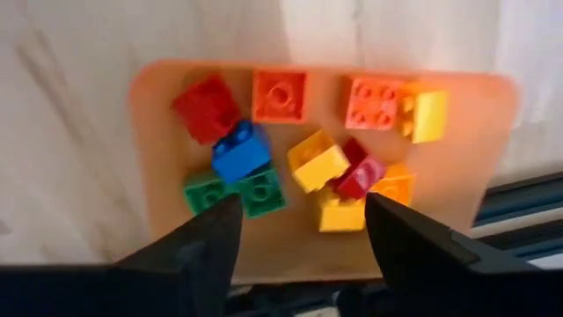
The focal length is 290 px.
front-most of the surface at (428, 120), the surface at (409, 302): The surface at (409, 302).
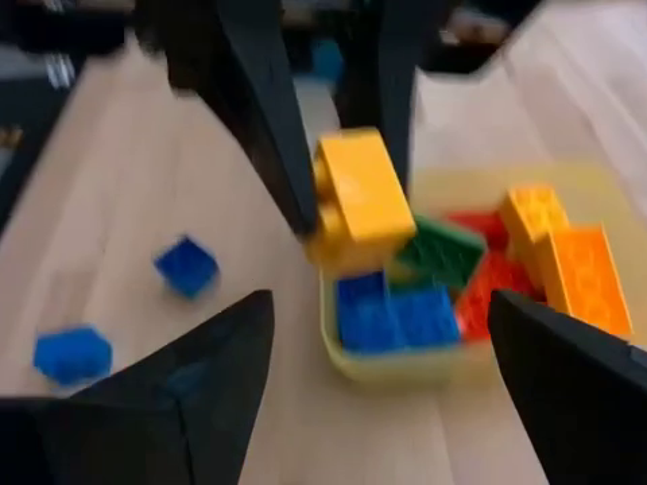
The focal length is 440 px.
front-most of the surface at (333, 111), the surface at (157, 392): The surface at (157, 392).
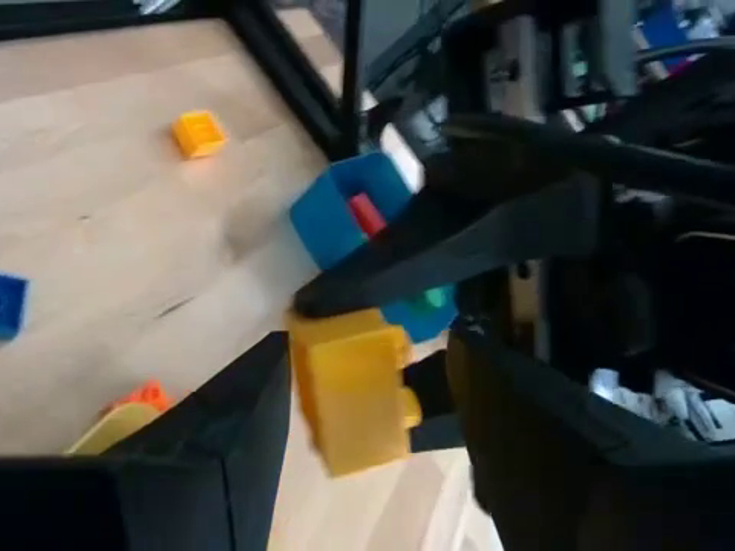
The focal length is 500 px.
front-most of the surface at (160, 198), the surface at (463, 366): The surface at (463, 366).
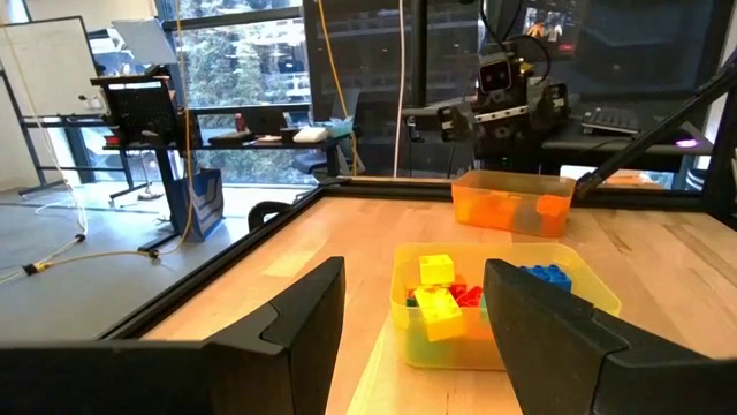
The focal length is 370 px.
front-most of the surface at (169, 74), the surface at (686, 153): The surface at (686, 153).
